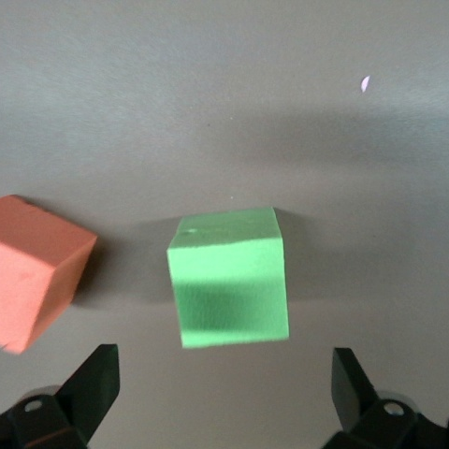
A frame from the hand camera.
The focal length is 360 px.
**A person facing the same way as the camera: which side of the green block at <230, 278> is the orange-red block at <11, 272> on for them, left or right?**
Left

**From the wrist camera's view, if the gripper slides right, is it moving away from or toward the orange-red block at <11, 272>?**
Away from

